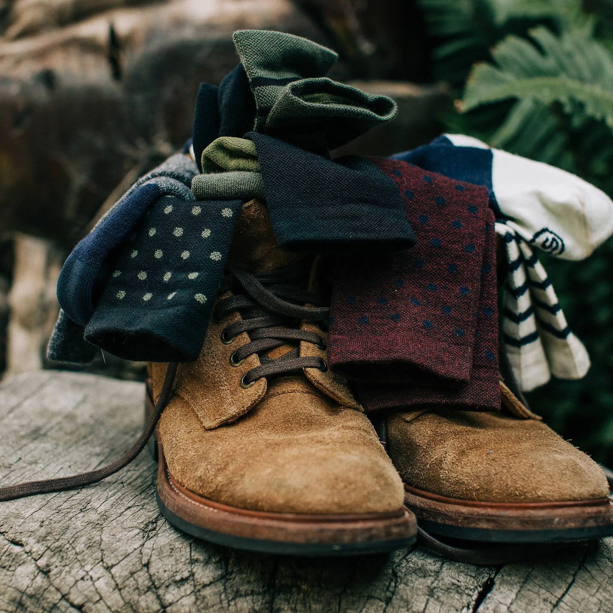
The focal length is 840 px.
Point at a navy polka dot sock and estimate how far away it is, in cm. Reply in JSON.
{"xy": [165, 281], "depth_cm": 43.0}
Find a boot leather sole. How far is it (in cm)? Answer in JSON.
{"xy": [277, 523], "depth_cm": 37.2}
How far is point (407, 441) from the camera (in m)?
0.446
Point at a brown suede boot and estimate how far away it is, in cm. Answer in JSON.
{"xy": [271, 421], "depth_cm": 42.5}
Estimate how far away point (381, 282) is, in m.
0.455
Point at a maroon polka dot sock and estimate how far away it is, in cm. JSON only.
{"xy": [422, 302], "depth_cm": 45.1}
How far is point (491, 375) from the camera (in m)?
0.453
